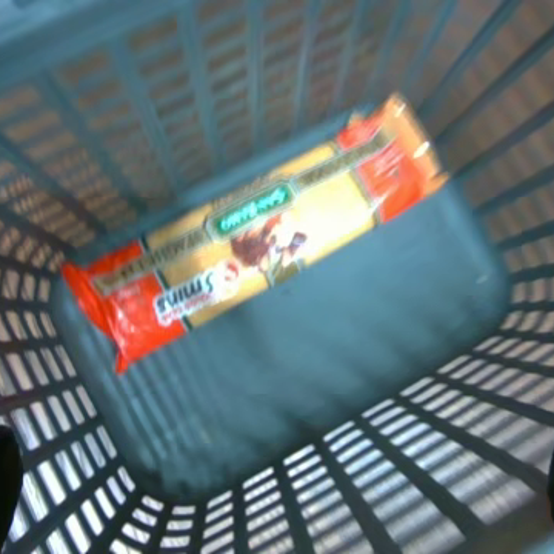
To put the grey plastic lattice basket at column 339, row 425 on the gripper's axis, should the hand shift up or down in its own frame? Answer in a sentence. For pointing at the grey plastic lattice basket at column 339, row 425, the required vertical shift in the gripper frame is down.
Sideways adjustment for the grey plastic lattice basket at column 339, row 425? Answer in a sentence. Measured sideways from the fingers, the position of the grey plastic lattice basket at column 339, row 425 is 5.1 cm right.
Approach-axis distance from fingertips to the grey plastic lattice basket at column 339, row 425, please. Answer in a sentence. The along-axis distance from the fingertips to the grey plastic lattice basket at column 339, row 425 works out to 25.0 cm.
